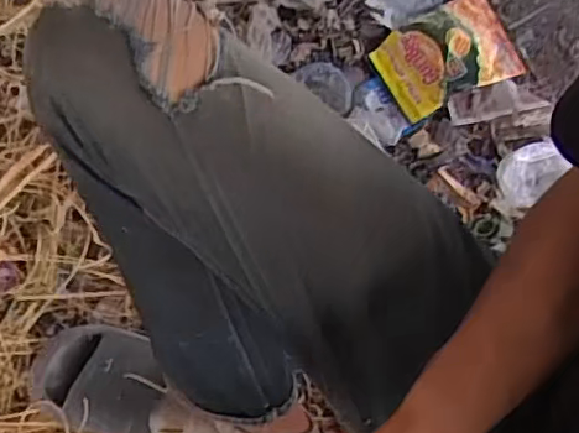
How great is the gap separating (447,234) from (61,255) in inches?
20.71

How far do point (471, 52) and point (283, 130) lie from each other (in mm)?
562

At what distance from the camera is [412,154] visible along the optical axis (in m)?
0.952

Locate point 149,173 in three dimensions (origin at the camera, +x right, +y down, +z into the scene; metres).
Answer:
(-0.087, -0.026, 0.459)

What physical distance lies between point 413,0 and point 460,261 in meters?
0.587

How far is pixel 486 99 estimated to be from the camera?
3.148ft

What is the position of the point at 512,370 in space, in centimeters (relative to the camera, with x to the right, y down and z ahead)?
(12.8, 8.8, 41.1)

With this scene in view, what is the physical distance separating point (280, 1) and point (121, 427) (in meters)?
0.589

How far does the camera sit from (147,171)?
0.458 meters

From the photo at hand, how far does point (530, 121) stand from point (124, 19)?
25.89 inches

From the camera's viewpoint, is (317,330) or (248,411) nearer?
(317,330)

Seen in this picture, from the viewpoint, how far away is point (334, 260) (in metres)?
0.498

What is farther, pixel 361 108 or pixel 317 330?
pixel 361 108

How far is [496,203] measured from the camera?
927mm

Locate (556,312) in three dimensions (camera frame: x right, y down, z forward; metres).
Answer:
(0.157, 0.056, 0.421)

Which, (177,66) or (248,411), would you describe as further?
(248,411)

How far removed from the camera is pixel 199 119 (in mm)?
449

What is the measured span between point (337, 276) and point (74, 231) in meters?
0.504

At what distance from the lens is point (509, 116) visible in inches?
37.67

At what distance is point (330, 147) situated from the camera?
49.8cm

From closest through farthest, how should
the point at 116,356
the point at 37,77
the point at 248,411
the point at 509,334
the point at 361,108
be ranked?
1. the point at 509,334
2. the point at 37,77
3. the point at 248,411
4. the point at 116,356
5. the point at 361,108

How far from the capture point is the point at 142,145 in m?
0.451

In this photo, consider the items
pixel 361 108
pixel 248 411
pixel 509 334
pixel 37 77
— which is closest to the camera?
pixel 509 334
